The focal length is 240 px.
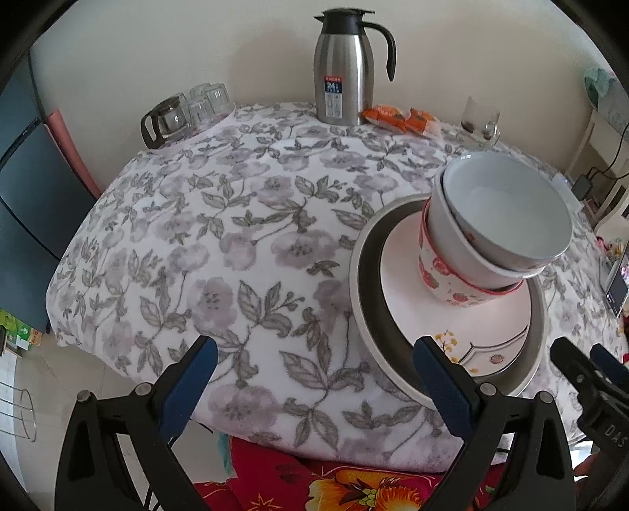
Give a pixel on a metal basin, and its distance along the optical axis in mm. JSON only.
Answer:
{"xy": [368, 291], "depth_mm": 193}

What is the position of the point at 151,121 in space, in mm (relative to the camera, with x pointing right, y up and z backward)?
(-402, 369, -412)

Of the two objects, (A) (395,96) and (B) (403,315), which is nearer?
(B) (403,315)

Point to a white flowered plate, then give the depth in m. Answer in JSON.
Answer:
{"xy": [400, 267], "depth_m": 0.210}

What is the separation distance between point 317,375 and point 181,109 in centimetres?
64.2

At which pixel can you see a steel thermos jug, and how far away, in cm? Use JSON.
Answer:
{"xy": [344, 74], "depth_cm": 34.8}

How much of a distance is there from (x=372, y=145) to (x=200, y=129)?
41.5cm

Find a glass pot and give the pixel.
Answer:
(185, 114)

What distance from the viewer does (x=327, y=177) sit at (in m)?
0.359

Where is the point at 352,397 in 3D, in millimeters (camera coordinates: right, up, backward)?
(37, -121, -206)

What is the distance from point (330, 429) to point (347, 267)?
0.176m

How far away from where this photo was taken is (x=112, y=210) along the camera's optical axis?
1.247 ft

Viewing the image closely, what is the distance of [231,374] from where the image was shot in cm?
22.2

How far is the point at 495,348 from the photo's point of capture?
0.176 meters

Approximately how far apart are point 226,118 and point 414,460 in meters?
0.727

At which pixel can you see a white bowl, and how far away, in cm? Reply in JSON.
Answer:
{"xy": [511, 212], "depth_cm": 14.5}

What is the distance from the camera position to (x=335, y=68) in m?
0.342

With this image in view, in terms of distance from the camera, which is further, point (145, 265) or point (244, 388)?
point (145, 265)

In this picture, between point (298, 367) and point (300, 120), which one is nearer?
point (298, 367)

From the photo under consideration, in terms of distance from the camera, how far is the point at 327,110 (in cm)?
43.0

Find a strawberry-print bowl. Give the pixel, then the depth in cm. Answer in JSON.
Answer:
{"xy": [445, 279], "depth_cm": 16.6}

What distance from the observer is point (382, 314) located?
0.183 meters

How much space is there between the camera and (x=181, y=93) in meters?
0.494
